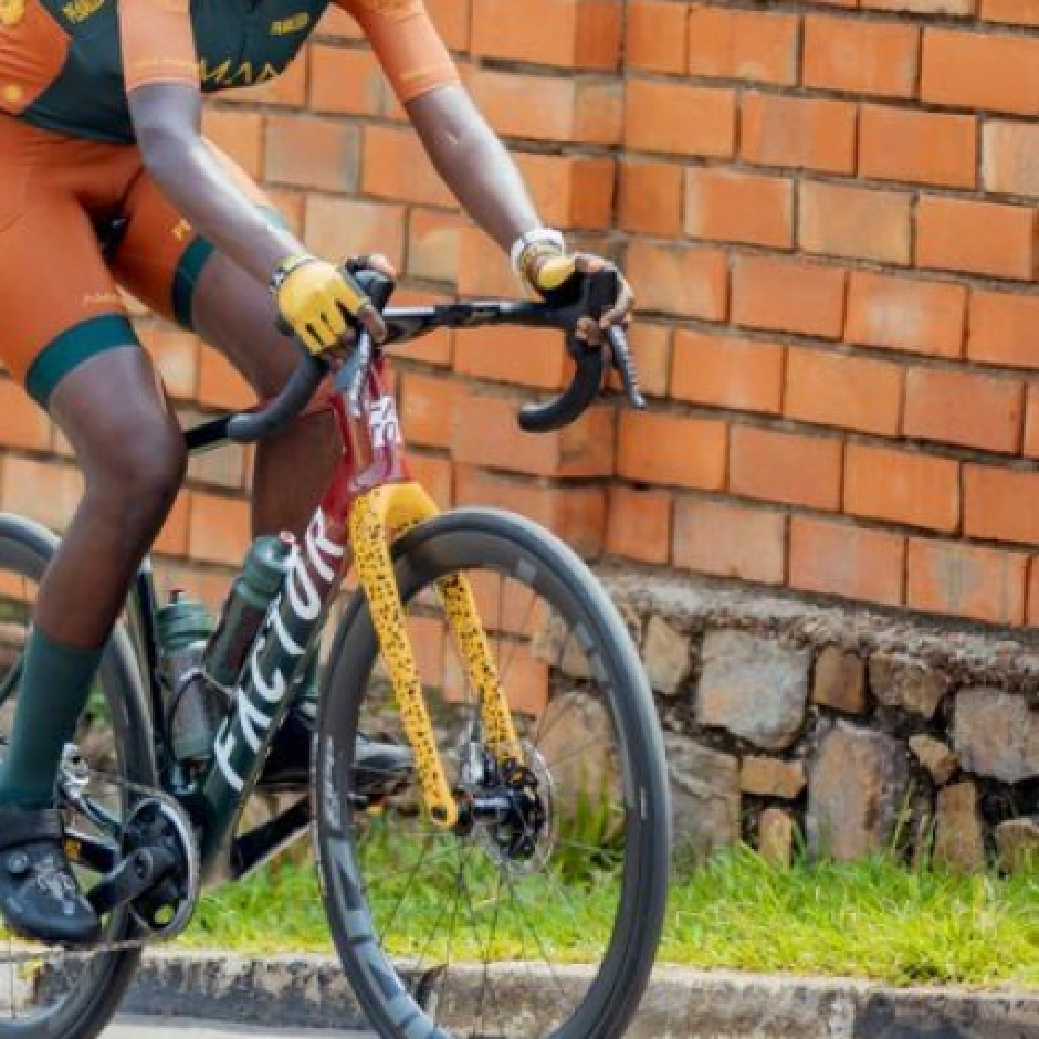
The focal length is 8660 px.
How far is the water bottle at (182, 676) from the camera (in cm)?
1232.8
